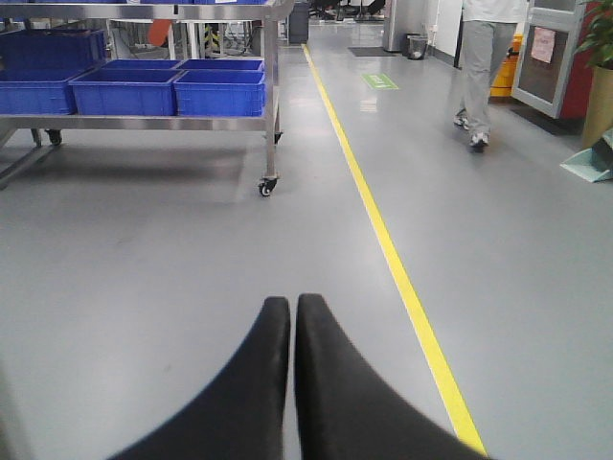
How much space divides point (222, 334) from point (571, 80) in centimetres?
291.4

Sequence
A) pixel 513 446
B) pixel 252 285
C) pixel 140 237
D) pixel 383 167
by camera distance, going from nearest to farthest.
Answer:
pixel 513 446, pixel 252 285, pixel 140 237, pixel 383 167

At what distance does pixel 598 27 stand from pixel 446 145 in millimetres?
1048

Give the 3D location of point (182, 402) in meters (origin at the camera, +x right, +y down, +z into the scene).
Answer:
(-0.294, 0.501, 1.236)

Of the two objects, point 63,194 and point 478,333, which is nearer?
point 478,333

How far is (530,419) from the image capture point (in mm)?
1208

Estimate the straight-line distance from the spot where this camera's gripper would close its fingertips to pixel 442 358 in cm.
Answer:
140.0

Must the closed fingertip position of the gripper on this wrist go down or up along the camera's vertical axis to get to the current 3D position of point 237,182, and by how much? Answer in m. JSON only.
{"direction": "up", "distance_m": 0.171}

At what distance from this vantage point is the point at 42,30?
246.1cm

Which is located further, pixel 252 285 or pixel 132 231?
pixel 132 231

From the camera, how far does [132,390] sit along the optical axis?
1.27 m

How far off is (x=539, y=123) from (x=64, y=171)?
322.0 cm

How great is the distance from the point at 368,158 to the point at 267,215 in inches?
36.96

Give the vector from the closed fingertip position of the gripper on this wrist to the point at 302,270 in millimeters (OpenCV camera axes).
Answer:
(23, 200, 1657)

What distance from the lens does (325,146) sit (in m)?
3.03

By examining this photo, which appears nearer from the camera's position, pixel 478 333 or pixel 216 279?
pixel 478 333

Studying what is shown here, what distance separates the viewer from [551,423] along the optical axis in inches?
47.12

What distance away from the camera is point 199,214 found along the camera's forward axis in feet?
7.12

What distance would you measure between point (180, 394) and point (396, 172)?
1772 millimetres

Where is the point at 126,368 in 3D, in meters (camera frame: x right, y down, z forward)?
(-0.474, 0.446, 1.339)

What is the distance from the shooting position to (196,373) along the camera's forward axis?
4.353 ft

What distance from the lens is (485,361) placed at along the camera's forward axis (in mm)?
1381

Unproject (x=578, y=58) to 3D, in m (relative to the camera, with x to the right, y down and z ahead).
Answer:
(1.814, -0.966, 3.066)

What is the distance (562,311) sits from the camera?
158.7cm

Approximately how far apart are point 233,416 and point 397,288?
5.512 feet

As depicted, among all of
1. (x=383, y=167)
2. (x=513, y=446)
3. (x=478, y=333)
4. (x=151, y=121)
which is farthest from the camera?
(x=383, y=167)

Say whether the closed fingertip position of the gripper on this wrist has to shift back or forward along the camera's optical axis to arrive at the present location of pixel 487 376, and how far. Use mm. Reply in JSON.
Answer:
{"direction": "forward", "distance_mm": 1214}
